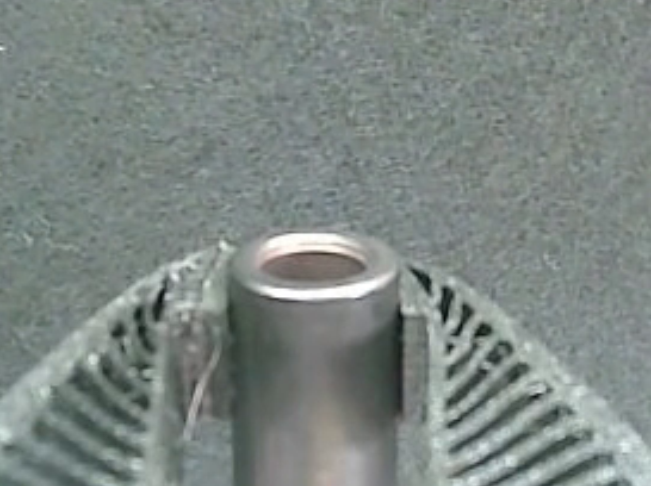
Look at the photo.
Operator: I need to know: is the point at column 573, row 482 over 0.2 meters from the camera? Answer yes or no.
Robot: no
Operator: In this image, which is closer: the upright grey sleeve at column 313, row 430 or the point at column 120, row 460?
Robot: the point at column 120, row 460
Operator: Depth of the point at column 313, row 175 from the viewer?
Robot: approximately 19.0 centimeters
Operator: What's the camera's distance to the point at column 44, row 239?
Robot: approximately 17.2 centimeters
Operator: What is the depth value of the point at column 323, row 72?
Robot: approximately 19.3 centimeters
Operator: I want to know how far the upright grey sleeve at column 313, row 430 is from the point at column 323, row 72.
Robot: approximately 8.5 centimeters
